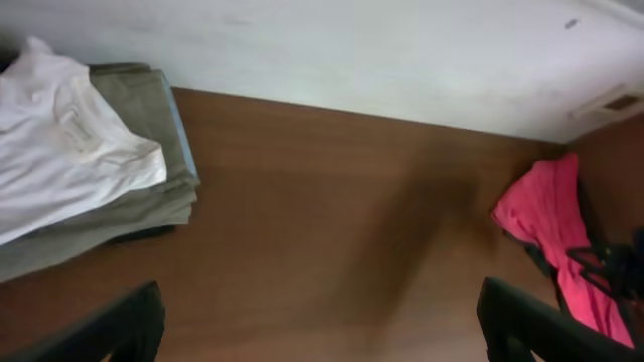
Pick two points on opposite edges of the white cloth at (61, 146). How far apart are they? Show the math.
True span ~ 20.6 cm
Edges: (24, 48), (86, 210)
Apparent span = sqrt((86 - 24)**2 + (210 - 48)**2) = 173 px
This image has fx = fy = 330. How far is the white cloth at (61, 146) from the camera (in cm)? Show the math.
Distance from the camera = focal length * true span / apparent span = 330 * 20.6 / 173 = 39.3 cm
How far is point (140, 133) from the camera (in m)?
0.471
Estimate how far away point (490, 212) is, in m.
0.780
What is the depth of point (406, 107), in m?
0.726
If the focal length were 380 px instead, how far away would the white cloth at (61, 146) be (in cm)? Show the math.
Distance from the camera = focal length * true span / apparent span = 380 * 20.6 / 173 = 45.2 cm
